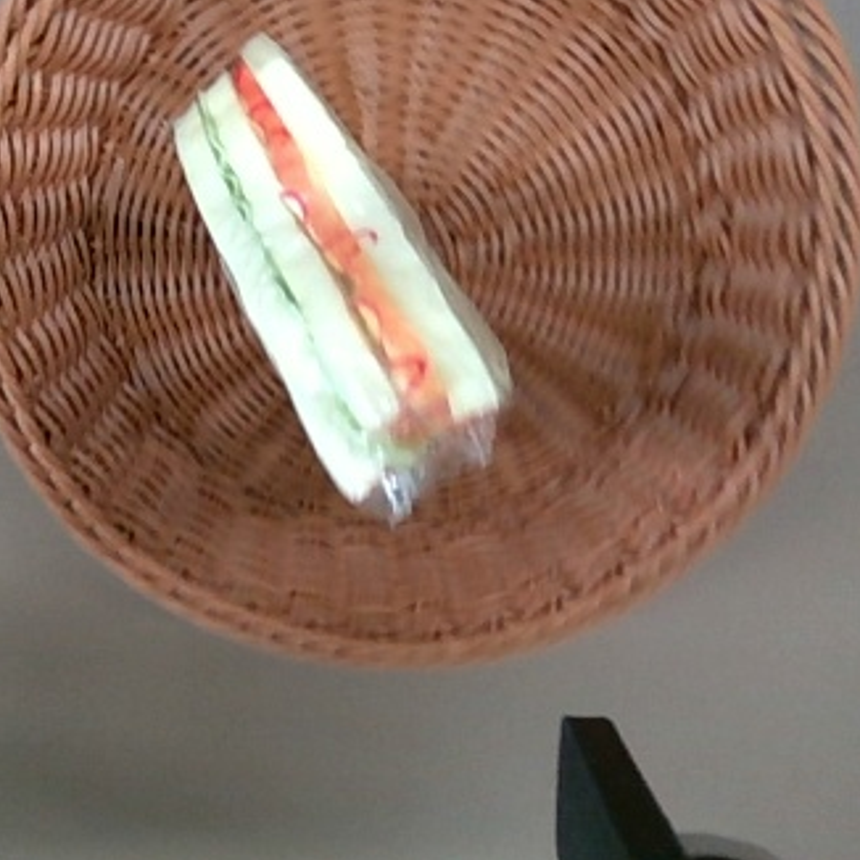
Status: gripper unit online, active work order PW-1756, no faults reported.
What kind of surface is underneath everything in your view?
It is a plain, grey surface.
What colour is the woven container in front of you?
Reddish-brown
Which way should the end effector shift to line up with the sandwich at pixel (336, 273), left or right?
right
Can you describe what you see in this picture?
A sandwich in clear plastic wrap lies in a round woven basket on a plain grey surface, with a dark gripper part at the lower edge of the view.
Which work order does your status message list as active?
PW-1756
